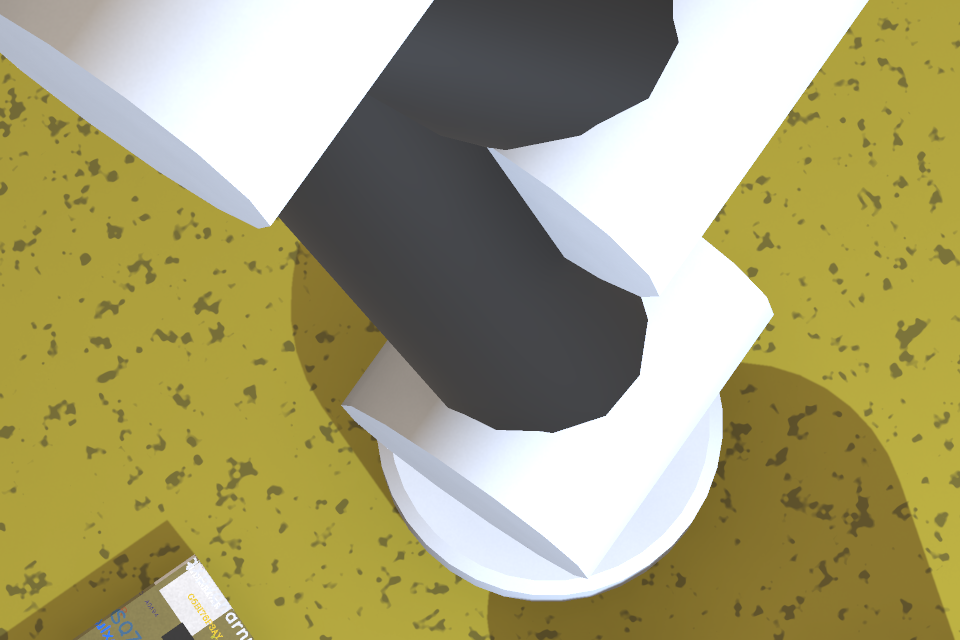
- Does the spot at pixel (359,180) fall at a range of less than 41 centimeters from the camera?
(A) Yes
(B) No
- B
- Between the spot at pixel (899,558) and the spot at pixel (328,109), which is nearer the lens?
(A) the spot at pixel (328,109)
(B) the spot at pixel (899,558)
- A
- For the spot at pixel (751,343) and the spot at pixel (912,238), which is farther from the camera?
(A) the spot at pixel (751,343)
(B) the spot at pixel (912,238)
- B
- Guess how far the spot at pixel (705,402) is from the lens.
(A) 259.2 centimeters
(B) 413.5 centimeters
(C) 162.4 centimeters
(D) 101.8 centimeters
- D
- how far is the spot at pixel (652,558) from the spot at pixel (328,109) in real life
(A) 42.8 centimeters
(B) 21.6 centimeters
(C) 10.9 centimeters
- A
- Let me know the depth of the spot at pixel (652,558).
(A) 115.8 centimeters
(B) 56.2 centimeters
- A
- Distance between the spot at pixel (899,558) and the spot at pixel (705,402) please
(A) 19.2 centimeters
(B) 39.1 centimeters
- A
